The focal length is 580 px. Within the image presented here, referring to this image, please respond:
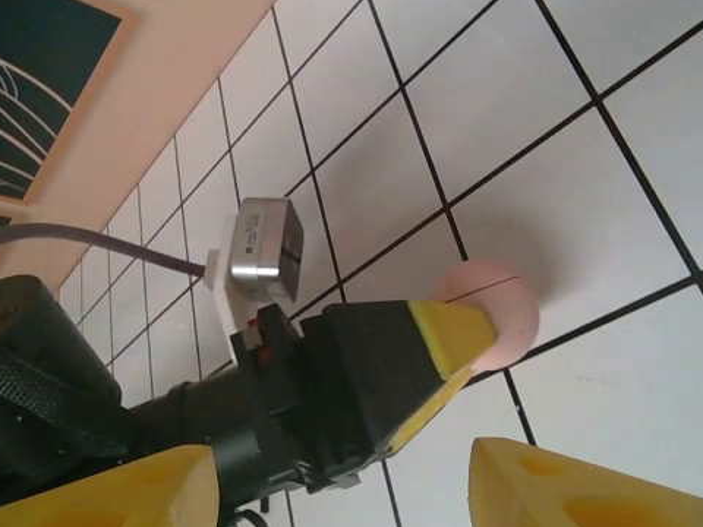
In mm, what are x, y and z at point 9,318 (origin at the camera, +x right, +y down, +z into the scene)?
(-116, 19, 191)

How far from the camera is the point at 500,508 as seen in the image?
3.09 inches

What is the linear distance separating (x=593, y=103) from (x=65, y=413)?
275 mm

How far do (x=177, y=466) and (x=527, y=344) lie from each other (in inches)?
7.95

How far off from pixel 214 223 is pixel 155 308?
13.7 centimetres

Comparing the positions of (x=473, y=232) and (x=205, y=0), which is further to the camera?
(x=205, y=0)

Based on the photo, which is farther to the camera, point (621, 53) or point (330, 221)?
point (330, 221)

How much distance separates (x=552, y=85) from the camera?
309 mm

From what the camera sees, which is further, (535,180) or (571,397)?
(535,180)

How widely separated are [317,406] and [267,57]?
40.3 centimetres

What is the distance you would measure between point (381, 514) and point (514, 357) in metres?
0.151

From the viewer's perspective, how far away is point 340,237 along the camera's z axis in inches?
16.36

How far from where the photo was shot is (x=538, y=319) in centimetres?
25.6

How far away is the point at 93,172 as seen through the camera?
2.255 feet

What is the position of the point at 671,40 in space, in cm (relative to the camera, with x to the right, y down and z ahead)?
(14.6, -10.2, 26.8)

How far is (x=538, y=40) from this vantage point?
32.0 centimetres

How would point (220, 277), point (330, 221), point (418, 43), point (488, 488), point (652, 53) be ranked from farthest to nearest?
point (330, 221)
point (418, 43)
point (652, 53)
point (220, 277)
point (488, 488)

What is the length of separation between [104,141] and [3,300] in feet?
1.601

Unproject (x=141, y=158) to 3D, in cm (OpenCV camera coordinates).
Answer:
(-25.4, -12.6, 68.6)

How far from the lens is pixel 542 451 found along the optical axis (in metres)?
0.084

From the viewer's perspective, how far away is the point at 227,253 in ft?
0.846

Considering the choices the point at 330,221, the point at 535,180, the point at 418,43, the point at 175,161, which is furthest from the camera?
the point at 175,161

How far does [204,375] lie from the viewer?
524mm
